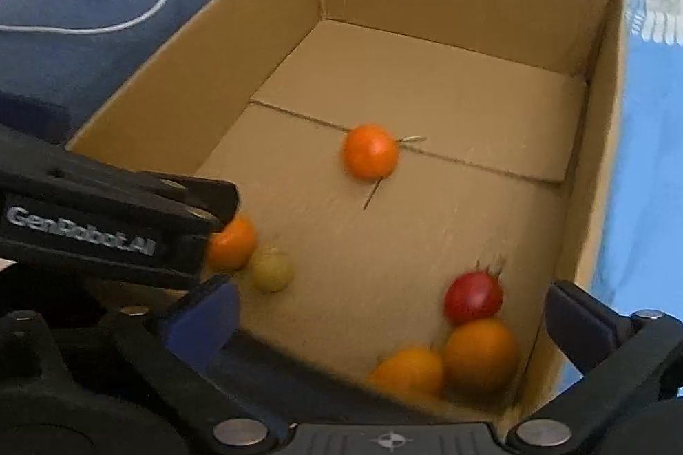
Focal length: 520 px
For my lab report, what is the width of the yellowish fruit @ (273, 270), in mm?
26mm, roughly.
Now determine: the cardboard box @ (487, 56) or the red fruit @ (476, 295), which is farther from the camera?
The cardboard box is further.
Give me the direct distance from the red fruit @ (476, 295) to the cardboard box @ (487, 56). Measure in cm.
Roughly 25.1cm in a straight line.
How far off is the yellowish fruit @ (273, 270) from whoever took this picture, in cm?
30.0cm, roughly.
